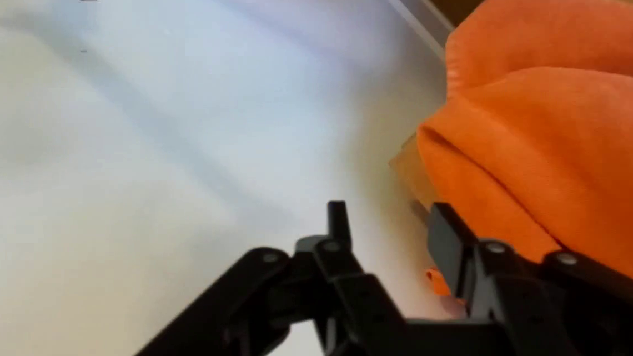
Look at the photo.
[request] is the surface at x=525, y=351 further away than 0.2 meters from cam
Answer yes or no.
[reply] no
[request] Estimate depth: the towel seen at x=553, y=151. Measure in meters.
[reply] It's roughly 0.35 meters from the lens.
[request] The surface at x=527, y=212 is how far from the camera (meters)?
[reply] It's about 0.37 meters away.
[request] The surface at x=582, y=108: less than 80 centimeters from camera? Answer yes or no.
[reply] yes
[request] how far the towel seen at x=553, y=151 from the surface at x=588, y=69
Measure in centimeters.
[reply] My estimate is 7 centimeters.
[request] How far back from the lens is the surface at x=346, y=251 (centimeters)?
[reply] About 12 centimeters.
